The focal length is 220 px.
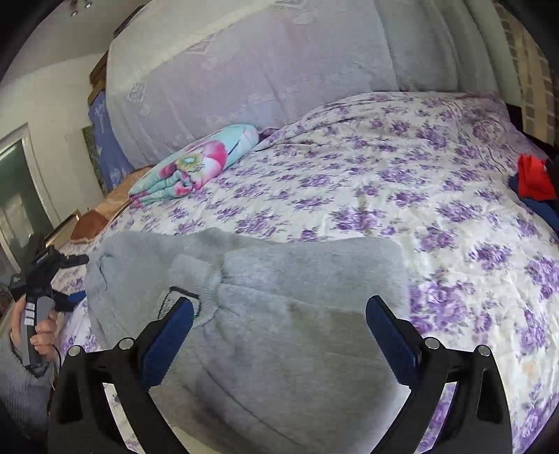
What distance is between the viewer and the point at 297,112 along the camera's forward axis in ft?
2.356

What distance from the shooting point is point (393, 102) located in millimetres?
507

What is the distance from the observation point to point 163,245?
300mm

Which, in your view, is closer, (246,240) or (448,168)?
(246,240)

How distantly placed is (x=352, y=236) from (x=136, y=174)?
42.87 inches

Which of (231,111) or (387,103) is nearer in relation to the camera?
(387,103)

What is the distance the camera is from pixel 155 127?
885 millimetres

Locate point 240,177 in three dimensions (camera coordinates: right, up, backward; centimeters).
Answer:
(-11.2, 16.8, -57.3)

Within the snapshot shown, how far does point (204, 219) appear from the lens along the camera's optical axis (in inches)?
16.07

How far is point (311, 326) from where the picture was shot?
0.142 m

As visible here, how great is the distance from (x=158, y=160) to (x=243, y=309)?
119.9 centimetres

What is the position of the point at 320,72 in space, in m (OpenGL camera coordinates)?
(0.137, 0.571, -0.574)

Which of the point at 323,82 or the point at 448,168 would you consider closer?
the point at 448,168

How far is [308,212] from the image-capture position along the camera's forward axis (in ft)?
1.026

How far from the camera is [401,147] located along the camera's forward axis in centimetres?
45.9

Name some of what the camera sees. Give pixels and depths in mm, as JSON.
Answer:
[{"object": "bed", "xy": [401, 182], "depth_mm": 326}]

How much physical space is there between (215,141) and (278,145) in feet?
0.717

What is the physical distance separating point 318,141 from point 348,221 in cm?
43.4
